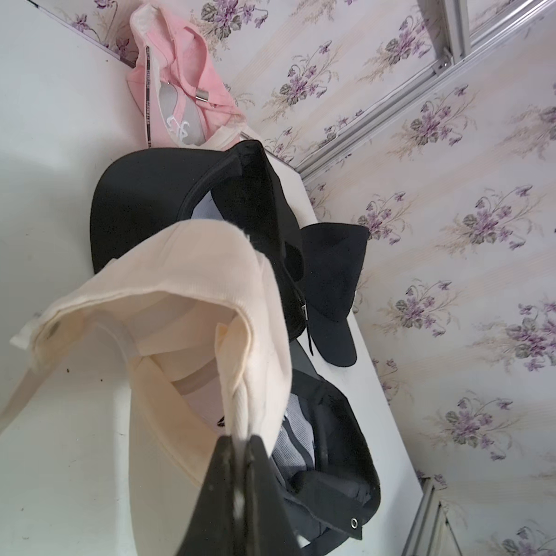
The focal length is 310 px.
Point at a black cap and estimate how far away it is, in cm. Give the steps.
Position in the image: (334, 244)
Opposite edges: (322, 356), (336, 223)
Apparent span = √((336 − 322)² + (356 − 223)²) = 134 px
Physical span ≈ 21.2 cm
Distance from the camera = focal length × physical span / apparent span = 310 × 21.2 / 134 = 49.0 cm
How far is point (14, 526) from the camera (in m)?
0.17
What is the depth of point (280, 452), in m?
0.32
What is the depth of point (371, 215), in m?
0.77
